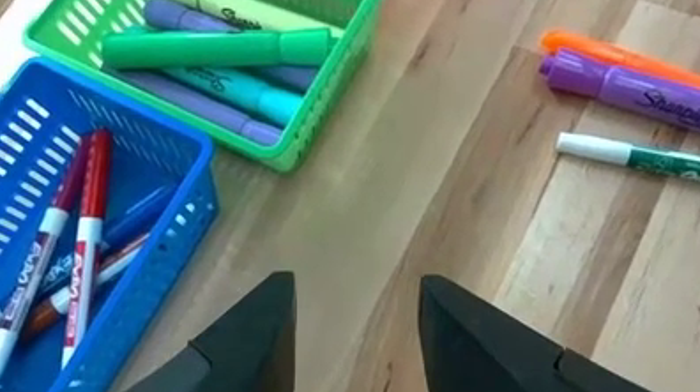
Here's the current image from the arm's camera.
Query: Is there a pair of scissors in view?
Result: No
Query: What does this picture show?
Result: A black gripper is over a wooden surface with a blue basket and a green basket of markers and highlighters, and a few more pens lying loose to the right.
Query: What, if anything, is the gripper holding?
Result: Nothing
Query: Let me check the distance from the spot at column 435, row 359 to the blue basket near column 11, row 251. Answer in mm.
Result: ~261 mm.
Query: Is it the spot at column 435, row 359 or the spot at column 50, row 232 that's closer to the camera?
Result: The spot at column 435, row 359.
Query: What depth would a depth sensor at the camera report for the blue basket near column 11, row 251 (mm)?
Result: ~279 mm.
